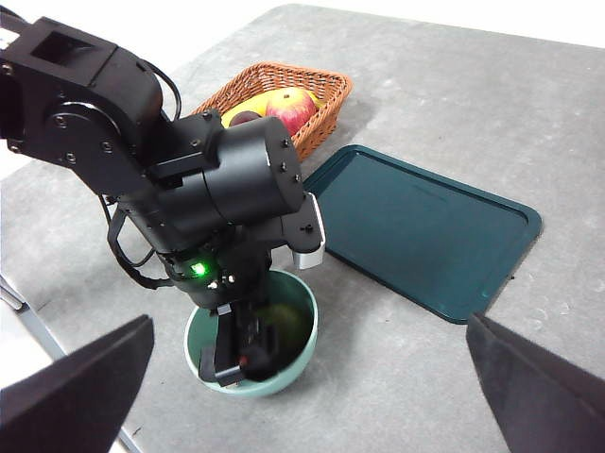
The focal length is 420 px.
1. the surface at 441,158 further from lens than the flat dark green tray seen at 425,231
yes
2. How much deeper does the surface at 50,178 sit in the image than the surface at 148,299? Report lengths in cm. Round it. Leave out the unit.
20
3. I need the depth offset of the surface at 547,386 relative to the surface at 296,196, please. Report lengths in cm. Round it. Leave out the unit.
-19
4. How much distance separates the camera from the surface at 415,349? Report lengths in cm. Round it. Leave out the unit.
39
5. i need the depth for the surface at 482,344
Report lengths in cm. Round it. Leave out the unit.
11
